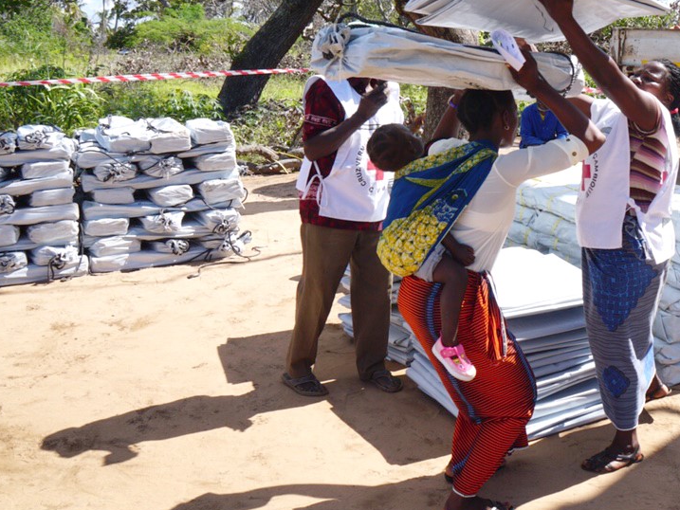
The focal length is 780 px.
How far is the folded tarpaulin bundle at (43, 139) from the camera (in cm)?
548.0
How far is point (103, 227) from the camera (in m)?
5.730
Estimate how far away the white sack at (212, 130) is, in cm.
601.2
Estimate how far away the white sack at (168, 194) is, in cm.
588.3
